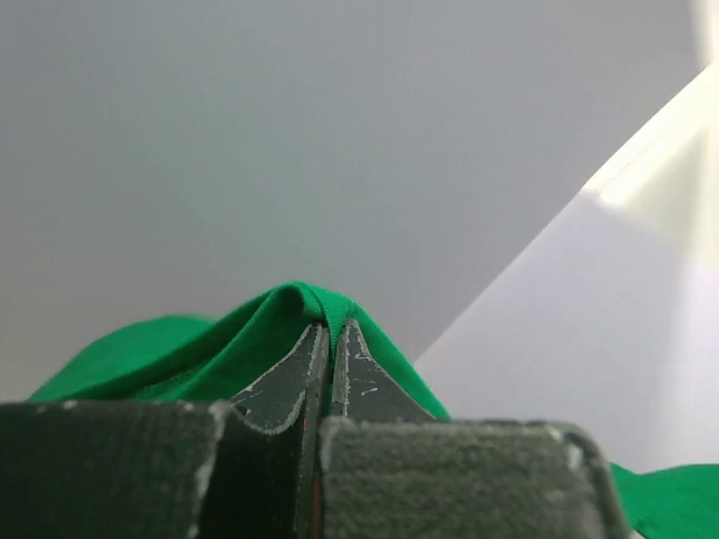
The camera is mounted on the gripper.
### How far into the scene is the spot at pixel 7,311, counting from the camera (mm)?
600 mm or so.

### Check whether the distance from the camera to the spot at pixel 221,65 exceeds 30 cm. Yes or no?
yes

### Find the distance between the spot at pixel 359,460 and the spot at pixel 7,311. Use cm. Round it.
Approximately 74 cm.

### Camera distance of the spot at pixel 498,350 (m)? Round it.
Close to 0.98 m.

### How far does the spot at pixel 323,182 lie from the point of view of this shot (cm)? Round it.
That's 72 cm.

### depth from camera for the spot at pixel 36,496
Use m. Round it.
0.03 m or so.

